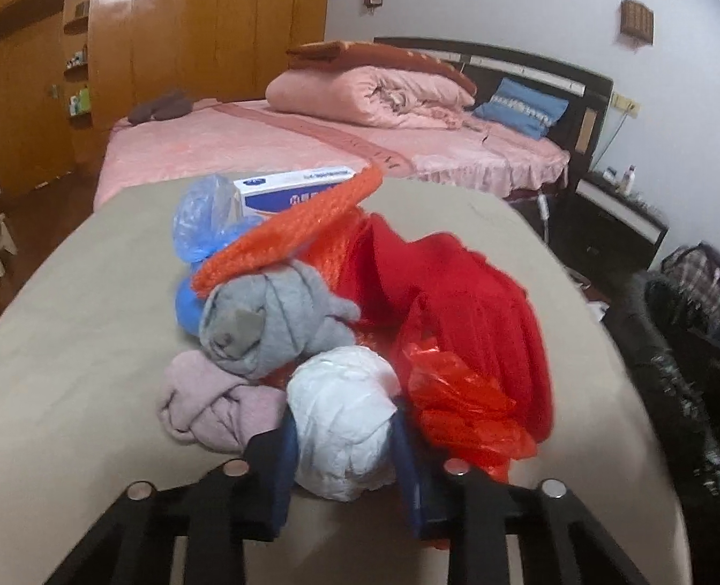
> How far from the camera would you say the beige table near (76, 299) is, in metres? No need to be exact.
Close to 0.19 metres.
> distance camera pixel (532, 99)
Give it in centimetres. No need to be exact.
Roughly 137 centimetres from the viewpoint.
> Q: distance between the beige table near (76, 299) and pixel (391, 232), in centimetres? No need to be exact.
Best guess: 25 centimetres.
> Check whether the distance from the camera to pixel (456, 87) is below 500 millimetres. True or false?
False.
